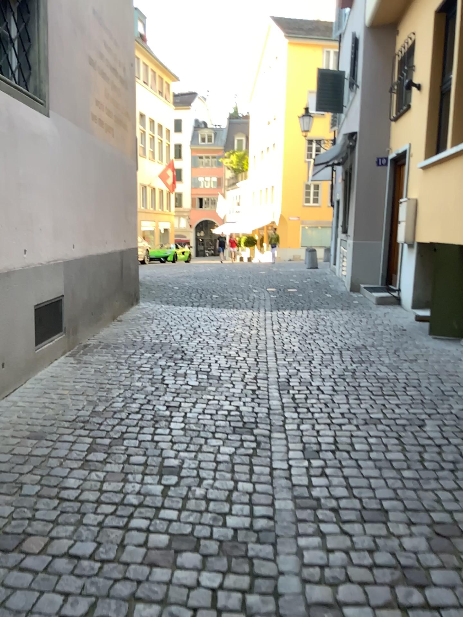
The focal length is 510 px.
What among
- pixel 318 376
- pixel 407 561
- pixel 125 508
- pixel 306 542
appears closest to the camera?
pixel 407 561

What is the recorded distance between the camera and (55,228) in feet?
14.4

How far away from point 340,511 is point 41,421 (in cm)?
193

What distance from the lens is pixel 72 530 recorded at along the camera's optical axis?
2109 millimetres

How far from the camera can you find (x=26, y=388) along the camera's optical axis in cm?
389

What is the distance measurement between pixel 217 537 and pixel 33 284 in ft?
8.66

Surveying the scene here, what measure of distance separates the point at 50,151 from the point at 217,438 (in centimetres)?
272

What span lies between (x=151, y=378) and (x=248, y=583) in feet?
8.50

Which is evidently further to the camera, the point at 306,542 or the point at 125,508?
the point at 125,508

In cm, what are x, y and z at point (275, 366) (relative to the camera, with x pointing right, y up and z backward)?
(42, -60, -479)

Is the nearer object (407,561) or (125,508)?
(407,561)

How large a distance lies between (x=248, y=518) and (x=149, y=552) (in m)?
0.49

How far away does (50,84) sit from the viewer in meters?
4.20

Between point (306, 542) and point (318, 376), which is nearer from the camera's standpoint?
point (306, 542)

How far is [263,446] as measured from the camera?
305 cm

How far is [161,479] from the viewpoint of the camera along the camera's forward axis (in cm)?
259

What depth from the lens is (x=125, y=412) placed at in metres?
3.49

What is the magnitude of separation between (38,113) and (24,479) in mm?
2747

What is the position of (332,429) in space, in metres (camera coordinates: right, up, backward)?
(0.66, -0.82, -3.32)

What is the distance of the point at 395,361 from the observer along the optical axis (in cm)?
489

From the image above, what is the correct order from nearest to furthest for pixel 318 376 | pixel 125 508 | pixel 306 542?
1. pixel 306 542
2. pixel 125 508
3. pixel 318 376

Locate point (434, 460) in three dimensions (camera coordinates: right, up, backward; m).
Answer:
(1.13, -0.88, -2.83)

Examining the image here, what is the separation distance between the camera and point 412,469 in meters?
2.73
